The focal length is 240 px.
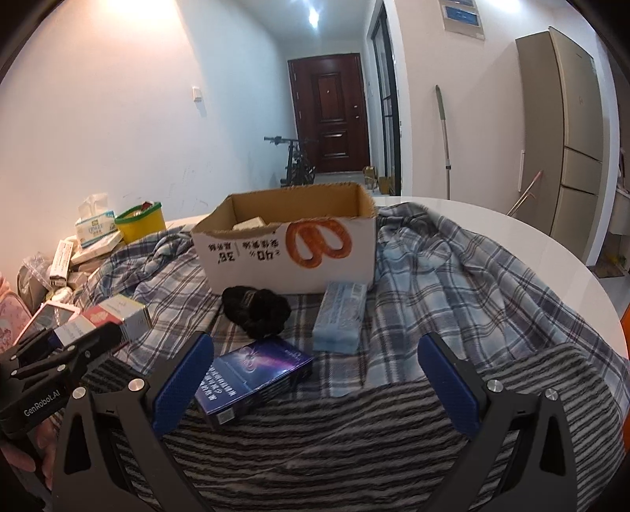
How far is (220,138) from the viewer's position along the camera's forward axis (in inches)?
55.58

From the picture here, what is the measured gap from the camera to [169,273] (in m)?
0.370

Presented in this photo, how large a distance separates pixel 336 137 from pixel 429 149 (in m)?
2.804

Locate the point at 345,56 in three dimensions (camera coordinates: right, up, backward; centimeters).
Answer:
(52.0, 340.3, -288.6)

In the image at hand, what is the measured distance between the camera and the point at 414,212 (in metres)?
0.382

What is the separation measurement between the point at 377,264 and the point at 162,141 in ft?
3.754

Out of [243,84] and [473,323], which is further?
[243,84]

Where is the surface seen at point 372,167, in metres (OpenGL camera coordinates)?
(0.846, 1.377, -3.237)

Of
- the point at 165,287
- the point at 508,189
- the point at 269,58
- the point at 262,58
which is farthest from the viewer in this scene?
the point at 269,58

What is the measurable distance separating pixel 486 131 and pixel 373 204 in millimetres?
1638

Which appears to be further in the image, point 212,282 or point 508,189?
point 508,189

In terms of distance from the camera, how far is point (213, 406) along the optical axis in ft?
0.410

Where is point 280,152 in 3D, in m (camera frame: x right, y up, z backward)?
(-0.423, 1.384, -2.798)

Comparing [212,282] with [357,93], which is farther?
[357,93]

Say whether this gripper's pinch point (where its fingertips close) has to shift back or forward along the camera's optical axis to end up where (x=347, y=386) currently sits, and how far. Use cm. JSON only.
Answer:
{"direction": "forward", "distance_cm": 5.1}

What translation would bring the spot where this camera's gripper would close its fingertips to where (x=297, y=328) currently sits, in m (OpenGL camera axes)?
(-0.018, -0.031, -0.113)

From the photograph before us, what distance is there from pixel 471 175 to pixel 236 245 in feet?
5.559

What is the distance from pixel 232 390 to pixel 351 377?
100 millimetres

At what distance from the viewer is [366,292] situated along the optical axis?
24.9 cm

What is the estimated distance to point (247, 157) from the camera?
73.21 inches

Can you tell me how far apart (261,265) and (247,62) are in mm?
2425

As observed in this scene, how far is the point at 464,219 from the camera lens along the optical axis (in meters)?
0.439

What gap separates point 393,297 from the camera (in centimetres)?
23.5

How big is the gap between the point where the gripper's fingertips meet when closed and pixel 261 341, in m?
0.091

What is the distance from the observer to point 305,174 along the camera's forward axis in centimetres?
257.3

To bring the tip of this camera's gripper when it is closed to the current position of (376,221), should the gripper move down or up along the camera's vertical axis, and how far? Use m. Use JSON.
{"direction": "up", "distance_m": 0.077}

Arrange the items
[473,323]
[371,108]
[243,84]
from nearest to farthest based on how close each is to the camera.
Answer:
1. [473,323]
2. [243,84]
3. [371,108]
